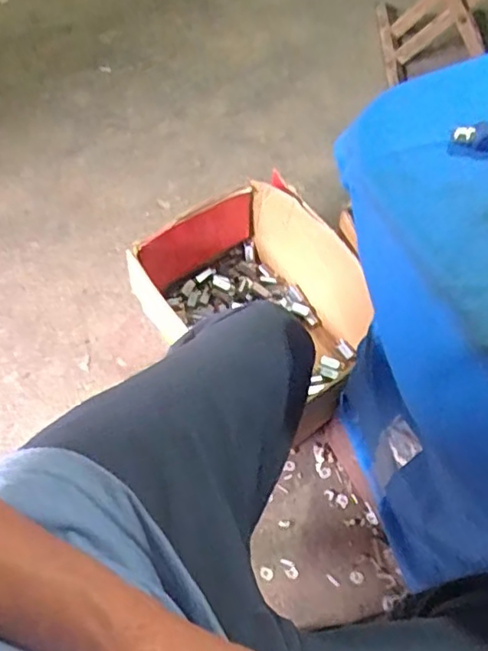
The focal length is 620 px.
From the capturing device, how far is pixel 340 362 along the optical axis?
1078 millimetres

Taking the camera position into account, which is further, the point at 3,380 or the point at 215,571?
the point at 3,380

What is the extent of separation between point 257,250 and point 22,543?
913 millimetres

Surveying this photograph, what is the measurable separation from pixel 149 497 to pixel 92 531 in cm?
4.9

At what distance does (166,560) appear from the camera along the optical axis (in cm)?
39.7

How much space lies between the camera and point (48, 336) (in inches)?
43.43

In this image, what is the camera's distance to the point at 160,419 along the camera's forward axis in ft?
1.493

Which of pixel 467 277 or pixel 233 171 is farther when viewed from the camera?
pixel 233 171

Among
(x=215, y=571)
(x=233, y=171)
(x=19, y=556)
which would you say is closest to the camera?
(x=19, y=556)

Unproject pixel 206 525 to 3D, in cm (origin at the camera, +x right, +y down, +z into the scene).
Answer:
(-2.6, 13.7, 41.9)

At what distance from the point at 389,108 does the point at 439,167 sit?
0.219ft

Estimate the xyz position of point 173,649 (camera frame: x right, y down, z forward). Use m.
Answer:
(-0.032, 0.147, 0.276)

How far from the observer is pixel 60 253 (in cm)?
119.0

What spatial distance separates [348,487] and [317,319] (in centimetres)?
30.9

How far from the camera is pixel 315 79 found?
148.7 cm

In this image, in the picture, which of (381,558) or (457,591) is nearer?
(457,591)

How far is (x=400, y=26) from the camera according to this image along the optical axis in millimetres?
1544

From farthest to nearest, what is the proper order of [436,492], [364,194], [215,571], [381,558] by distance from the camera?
[381,558]
[436,492]
[364,194]
[215,571]

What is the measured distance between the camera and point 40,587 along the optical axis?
27.8cm

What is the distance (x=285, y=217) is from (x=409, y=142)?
578 mm

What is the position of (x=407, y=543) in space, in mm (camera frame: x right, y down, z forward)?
(190, 253, 706)

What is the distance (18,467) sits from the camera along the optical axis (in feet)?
1.420

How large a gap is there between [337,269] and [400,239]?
602 millimetres
